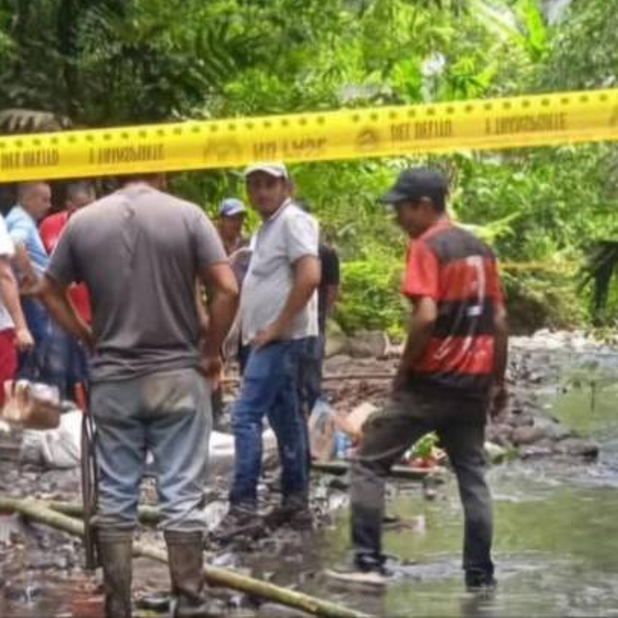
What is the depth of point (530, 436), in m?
12.691
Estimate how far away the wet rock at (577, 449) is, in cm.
1220.3
